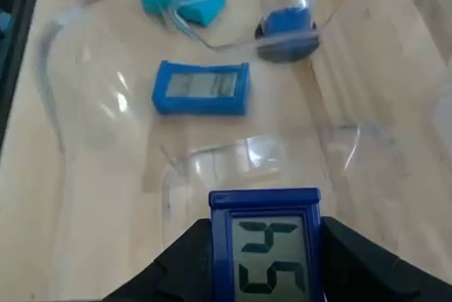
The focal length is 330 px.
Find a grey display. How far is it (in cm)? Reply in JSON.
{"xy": [264, 282], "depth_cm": 8.7}
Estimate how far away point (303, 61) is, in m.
0.238
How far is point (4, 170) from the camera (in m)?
0.224
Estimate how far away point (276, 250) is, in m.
0.090
